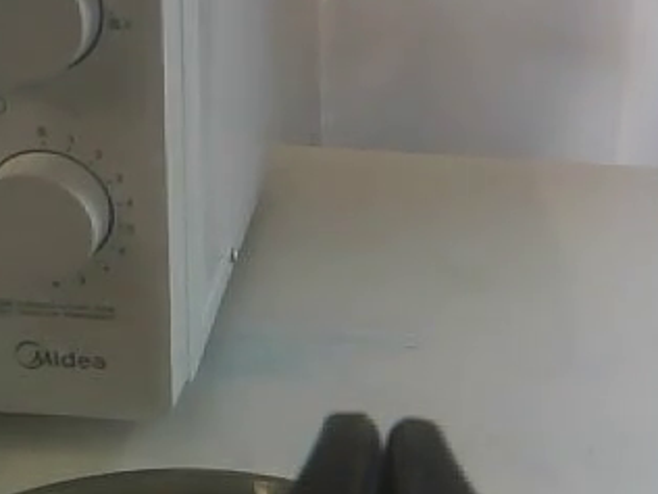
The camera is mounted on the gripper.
Which has the lower depth value, the surface at <11, 51> or the surface at <498, 44>? surface at <11, 51>
Quick sanity check: the surface at <132, 184> more than 800 mm out from the camera? No
Could you tell me how far apart the surface at <11, 51> and the surface at <238, 455> really are? [mm] A rough figure will do. 184
Which one is closer up, the surface at <575, 284> or the surface at <115, 376>? surface at <115, 376>
